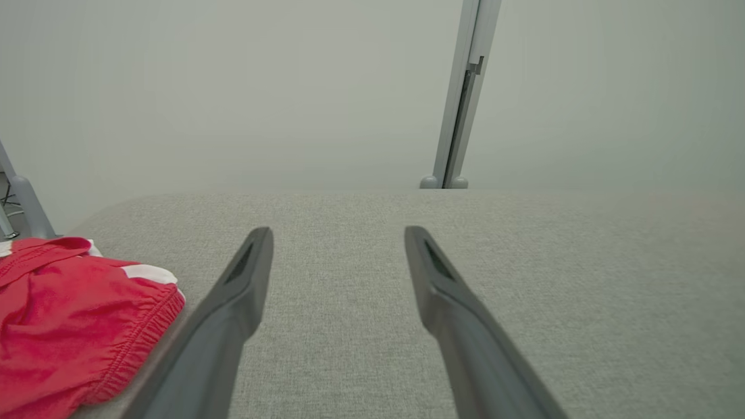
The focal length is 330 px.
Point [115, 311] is 0.032 metres above the table.
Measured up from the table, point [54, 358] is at 0.022 metres.
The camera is 0.190 metres above the table.
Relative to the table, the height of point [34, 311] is 0.022 metres.
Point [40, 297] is 0.024 metres above the table.
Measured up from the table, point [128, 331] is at 0.027 metres.
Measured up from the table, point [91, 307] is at 0.037 metres.
